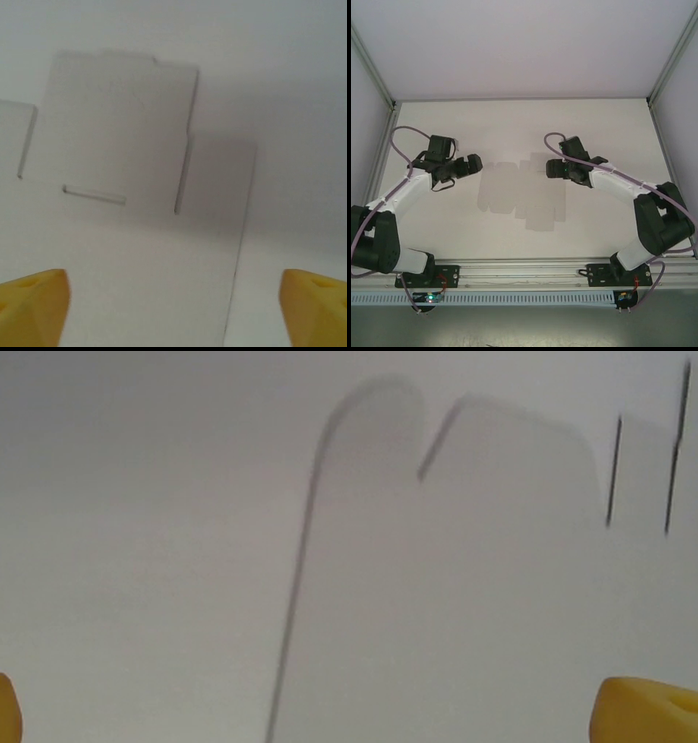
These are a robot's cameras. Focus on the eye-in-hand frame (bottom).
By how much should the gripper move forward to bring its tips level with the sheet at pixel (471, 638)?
112 millimetres.
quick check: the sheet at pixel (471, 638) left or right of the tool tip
Right.
